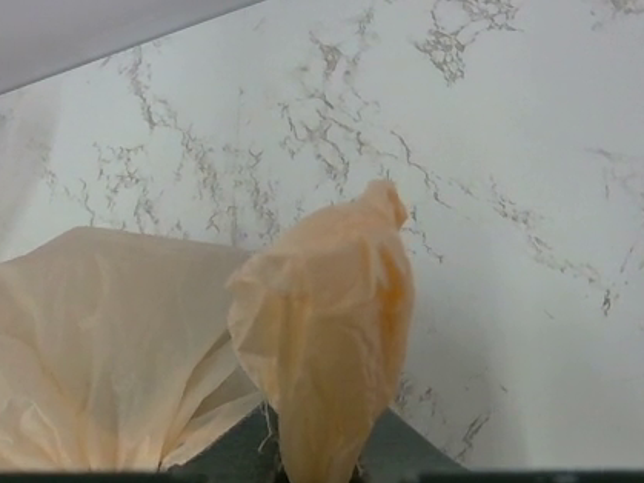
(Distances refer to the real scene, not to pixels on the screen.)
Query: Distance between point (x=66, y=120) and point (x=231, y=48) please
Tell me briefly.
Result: Straight line: 15.7 cm.
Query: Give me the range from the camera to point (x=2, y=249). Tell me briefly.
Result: Depth: 46.6 cm.
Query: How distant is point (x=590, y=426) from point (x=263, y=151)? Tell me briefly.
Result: Just about 26.2 cm.
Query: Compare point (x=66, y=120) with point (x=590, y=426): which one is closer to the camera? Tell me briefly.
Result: Point (x=590, y=426) is nearer.
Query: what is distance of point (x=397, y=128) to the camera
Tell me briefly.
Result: Roughly 37.8 cm.
